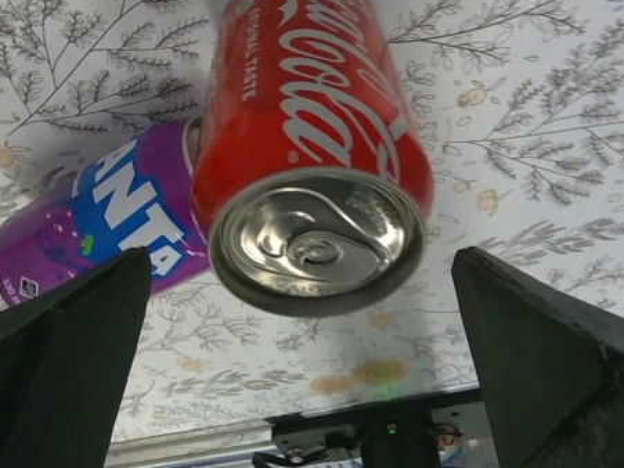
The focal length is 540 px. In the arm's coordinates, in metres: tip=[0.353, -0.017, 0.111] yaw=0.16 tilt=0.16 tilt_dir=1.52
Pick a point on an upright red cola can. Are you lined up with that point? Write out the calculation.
Upright red cola can: pixel (313, 140)
Spot straight below the gripper: (301, 242)
Gap right in the image ≈ 0.003 m
Gap up in the image ≈ 0.038 m
Image right, in the arm's axes = (cos(yaw), sin(yaw)) = (cos(0.16), sin(0.16)) = (0.987, 0.159)
Image up, in the arm's axes = (-sin(yaw), cos(yaw)) = (-0.159, 0.987)
Move = gap right × image right + gap up × image up = 0.003 × (0.987, 0.159) + 0.038 × (-0.159, 0.987) = (-0.003, 0.038) m
Target = tip + move = (0.353, -0.017) + (-0.003, 0.038) = (0.350, 0.021) m
Distance to move = √((-0.003)² + 0.038²) = 0.038 m
Lined up (within 0.02 m)? 0.038 ≥ 0.02, so no
